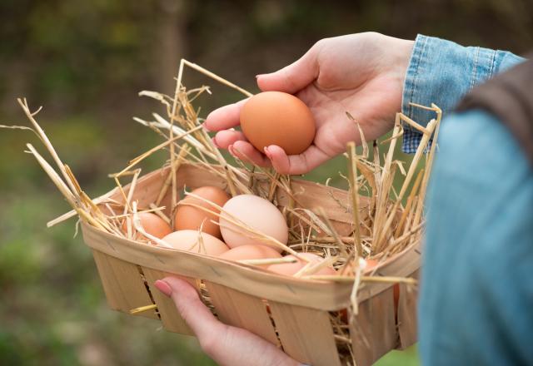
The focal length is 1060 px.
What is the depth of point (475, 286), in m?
0.483
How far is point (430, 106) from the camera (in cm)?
80.7
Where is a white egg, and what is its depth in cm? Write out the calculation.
Position in the image: (254, 220)
Opposite edges: (221, 215), (287, 227)
Apparent size = √((287 − 221)² + (227 − 215)²) = 67 px
Actual size ≈ 5.0 cm
Depth = focal length × actual size ÷ apparent size = 1060 × 5.0 ÷ 67 = 79.1 cm
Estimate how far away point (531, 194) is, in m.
0.473
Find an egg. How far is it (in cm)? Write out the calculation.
Position in the image: (277, 122)
Opposite edges: (241, 111), (314, 134)
Apparent size = √((314 − 241)² + (134 − 111)²) = 77 px
Actual size ≈ 5.9 cm
Depth = focal length × actual size ÷ apparent size = 1060 × 5.9 ÷ 77 = 81.2 cm
